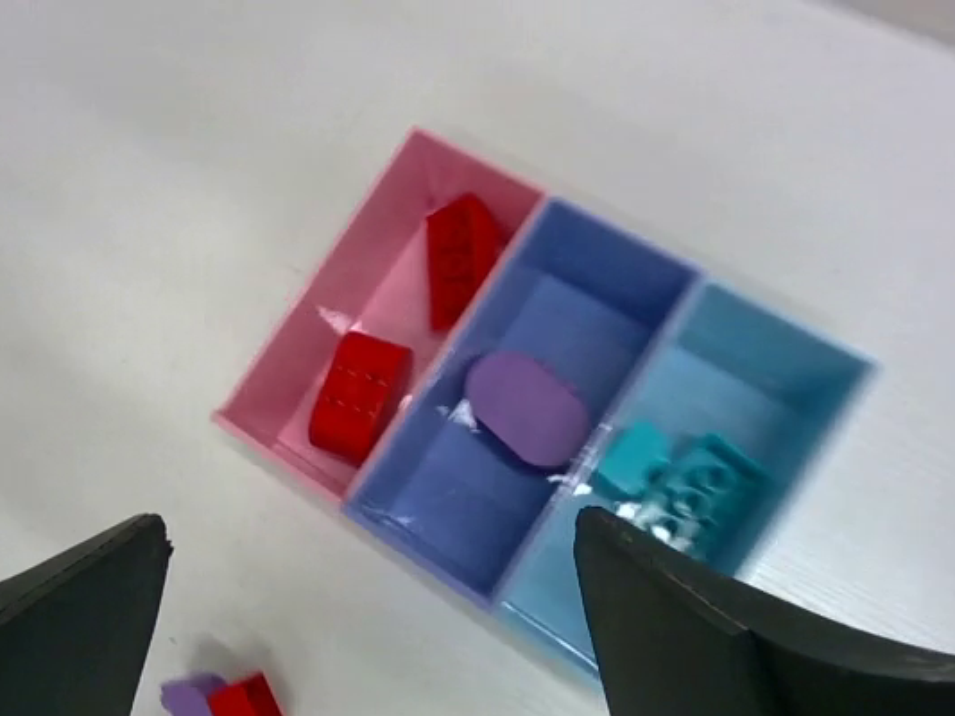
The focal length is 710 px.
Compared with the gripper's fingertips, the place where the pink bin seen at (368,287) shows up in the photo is higher.
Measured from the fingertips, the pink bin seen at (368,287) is 25.1cm away.
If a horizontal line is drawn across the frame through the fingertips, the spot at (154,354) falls above it.
